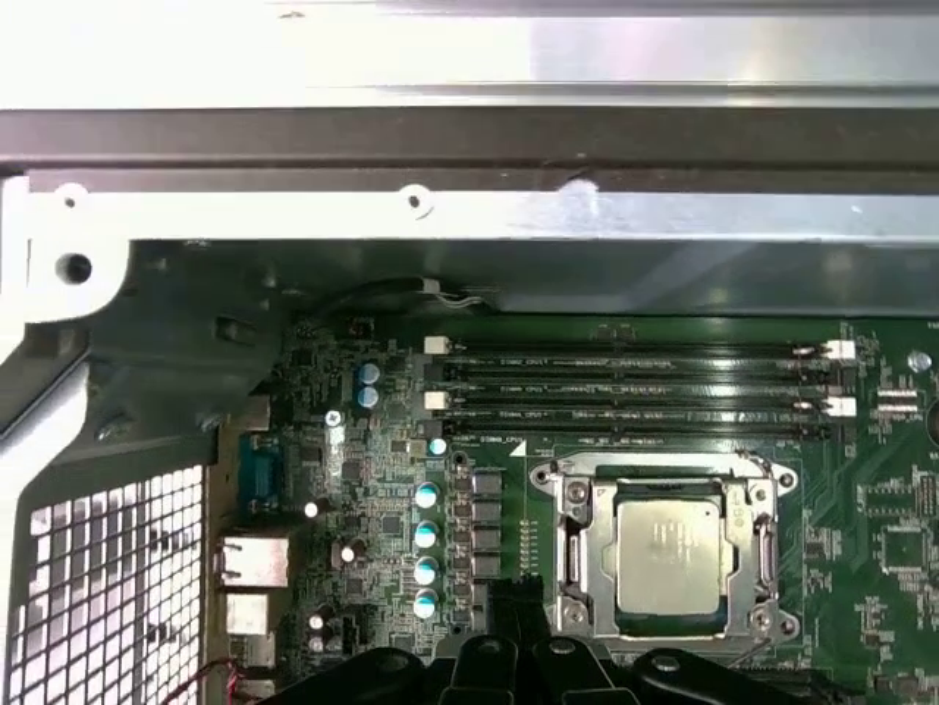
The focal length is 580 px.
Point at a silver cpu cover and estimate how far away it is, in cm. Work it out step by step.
Location: (666, 550)
Opposite edges: (556, 555), (776, 555)
Size in the image = 776 - 556 = 220 px
Real size ≈ 8.3 cm
Depth = focal length * real size / size in the image = 580 * 8.3 / 220 = 21.9 cm
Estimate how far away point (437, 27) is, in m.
0.082
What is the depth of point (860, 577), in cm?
22.1
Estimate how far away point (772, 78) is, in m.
0.081
